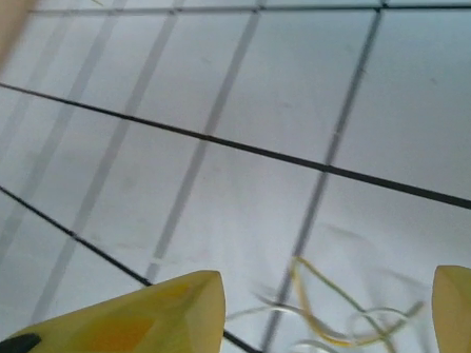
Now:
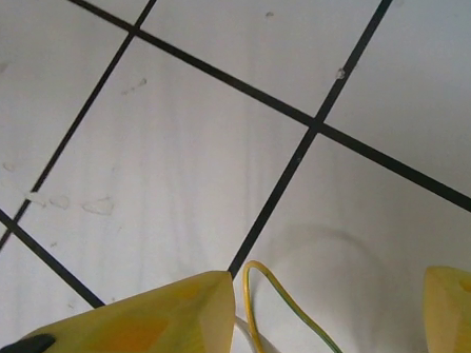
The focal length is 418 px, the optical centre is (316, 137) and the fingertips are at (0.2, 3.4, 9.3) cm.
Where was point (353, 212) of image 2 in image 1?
[360, 219]
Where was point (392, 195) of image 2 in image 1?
[384, 202]
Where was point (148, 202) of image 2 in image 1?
[230, 247]
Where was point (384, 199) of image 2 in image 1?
[378, 205]
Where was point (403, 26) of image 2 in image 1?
[370, 92]
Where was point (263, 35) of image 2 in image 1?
[284, 120]
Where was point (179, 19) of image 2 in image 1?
[232, 124]
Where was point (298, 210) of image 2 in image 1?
[325, 225]
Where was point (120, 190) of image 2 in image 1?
[211, 243]
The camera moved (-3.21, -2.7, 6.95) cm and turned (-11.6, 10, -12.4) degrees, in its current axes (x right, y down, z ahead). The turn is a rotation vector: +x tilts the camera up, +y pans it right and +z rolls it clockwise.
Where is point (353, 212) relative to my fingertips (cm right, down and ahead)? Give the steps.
In image 1: (360, 219)
Lens distortion: small
Without the rotation = (360, 219) rotated by (11.6, -10, 12.4) degrees = (278, 133)
Parallax in y = 133 - 212 = -79 px
Pixels from centre = 133 - 137 = -4 px
Depth = (focal length · move down - pixels from centre · move ahead) / parallax = (418 · (-2.7) - (-4) · 6.95) / (-79) = (-1128.6 - (-27.8)) / (-79) = -1100.8 / (-79) = 13.9 cm
Right of the camera = (x - centre x) · depth / focal length = (353 - 316) · 13.9 / 418 = 1.2 cm
Down from the camera = (y - centre y) · depth / focal length = (212 - 137) · 13.9 / 418 = 2.5 cm
Offset = (right, down, depth) - fingertips = (1.2, 2.5, 13.9) - (0.2, 3.4, 9.3) = (1.0, -0.9, 4.6) cm
Between the fingers? no
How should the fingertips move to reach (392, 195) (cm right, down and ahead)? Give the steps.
In image 1: (384, 202)
Lens distortion: small
Without the rotation = (384, 202) rotated by (11.6, -10, 12.4) degrees = (304, 122)
Parallax in x = 304 - 392 = -88 px
Pixels from centre = 304 - 316 = -12 px
Depth = (focal length · move right - pixels from centre · move ahead) / parallax = (418 · (-3.21) - (-12) · 6.95) / (-88) = (-1341.78 - (-83.4)) / (-88) = -1258.38 / (-88) = 14.3 cm
Right of the camera = (x - centre x) · depth / focal length = (392 - 316) · 14.3 / 418 = 2.6 cm
Down from the camera = (y - centre y) · depth / focal length = (195 - 137) · 14.3 / 418 = 2.0 cm
Offset = (right, down, depth) - fingertips = (2.6, 2.0, 14.3) - (0.2, 3.4, 9.3) = (2.4, -1.4, 5.0) cm
Between the fingers? no
